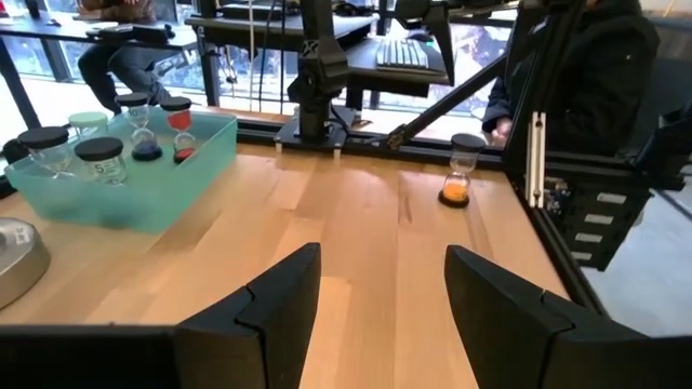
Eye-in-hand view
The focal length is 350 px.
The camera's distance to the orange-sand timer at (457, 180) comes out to 51.1cm.
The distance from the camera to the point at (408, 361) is 30.2cm.
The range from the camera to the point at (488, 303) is 7.8cm.
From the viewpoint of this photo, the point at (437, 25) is 38.7cm away.
